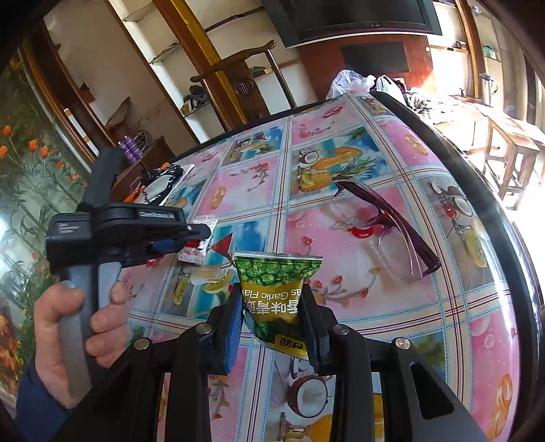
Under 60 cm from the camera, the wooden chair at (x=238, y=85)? no
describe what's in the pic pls A black two-jaw gripper is at a green and yellow snack packet over a table with a fruit-print cloth, with a pair of glasses on the table and a hand holding a black and grey power-tool-like device at the left.
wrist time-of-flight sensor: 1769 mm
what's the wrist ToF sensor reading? 1769 mm
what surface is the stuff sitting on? a table with a colorful fruit-patterned tablecloth
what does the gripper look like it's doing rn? It seems to be picking up or moving a green and yellow snack packet over the table.
